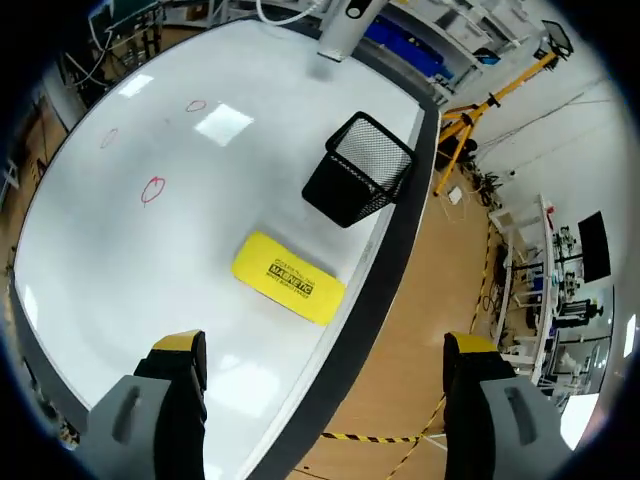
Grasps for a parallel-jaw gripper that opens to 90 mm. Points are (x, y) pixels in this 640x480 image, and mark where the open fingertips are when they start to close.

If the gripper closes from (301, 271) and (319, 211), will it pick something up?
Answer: No

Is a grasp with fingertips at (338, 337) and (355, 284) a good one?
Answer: No

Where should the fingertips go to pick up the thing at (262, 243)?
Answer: [[270, 310], [302, 253]]

